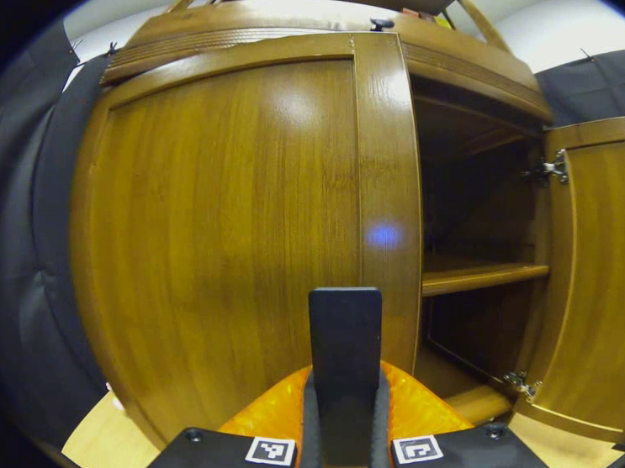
Measured from the camera, pixel [516, 315] is 12.3 inches away.
From the viewpoint of this photo, pixel [438, 365] is 18.6 inches away.
From the lens, pixel [150, 260] is about 7.2 inches away.
The image puts pixel [558, 341] at a depth of 8.4 inches.
Looking at pixel [373, 160] and pixel [432, 239], the one further back is pixel [432, 239].
From where the picture was taken, pixel [215, 191] is about 7.0 inches away.
The distance from pixel [438, 365] to pixel [215, 191] is 22.6 inches.
